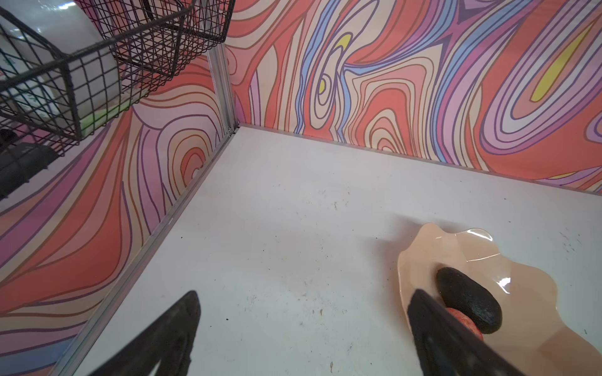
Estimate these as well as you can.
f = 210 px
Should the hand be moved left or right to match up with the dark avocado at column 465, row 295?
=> Right.
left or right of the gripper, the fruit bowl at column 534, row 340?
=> Right.
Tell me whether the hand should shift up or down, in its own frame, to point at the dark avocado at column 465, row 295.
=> Down.
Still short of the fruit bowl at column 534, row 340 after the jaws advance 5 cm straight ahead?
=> Yes.
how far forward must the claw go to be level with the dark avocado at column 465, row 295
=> 5.8 in.
